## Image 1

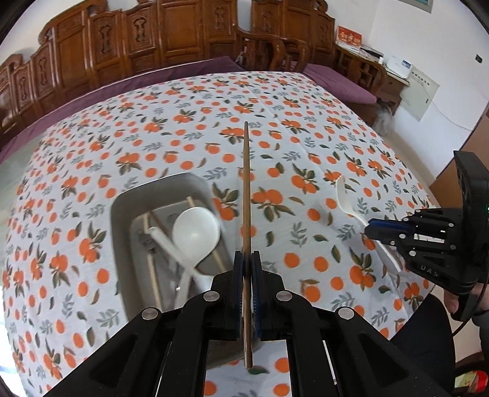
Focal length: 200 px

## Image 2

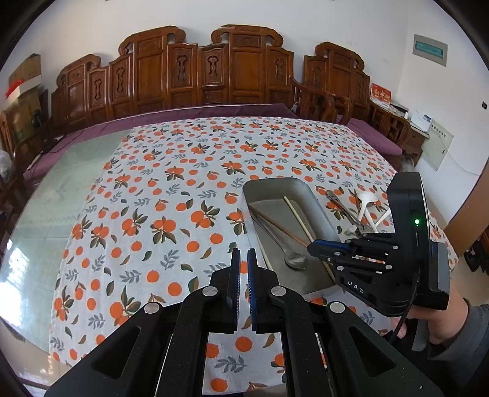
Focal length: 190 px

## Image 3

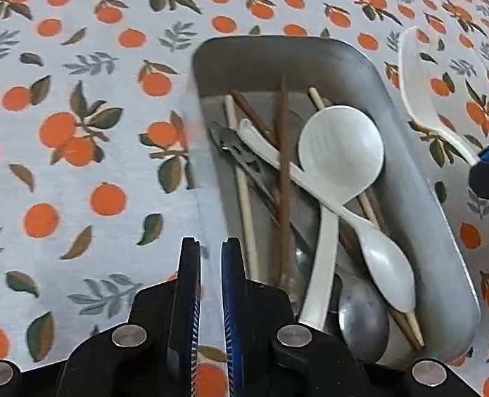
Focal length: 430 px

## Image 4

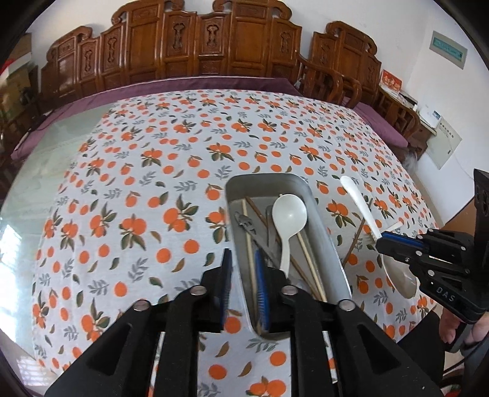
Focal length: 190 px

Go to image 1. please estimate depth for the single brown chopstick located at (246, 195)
0.150 meters
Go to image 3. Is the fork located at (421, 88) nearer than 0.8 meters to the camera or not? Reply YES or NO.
YES
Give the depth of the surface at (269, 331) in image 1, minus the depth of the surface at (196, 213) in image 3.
-0.189 meters
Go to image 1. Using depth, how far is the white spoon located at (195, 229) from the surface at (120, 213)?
0.099 meters
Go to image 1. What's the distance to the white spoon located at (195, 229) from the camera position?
0.225 meters
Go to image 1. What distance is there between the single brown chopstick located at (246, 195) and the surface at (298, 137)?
0.287 meters
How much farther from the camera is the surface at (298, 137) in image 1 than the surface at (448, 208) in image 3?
0.093 meters
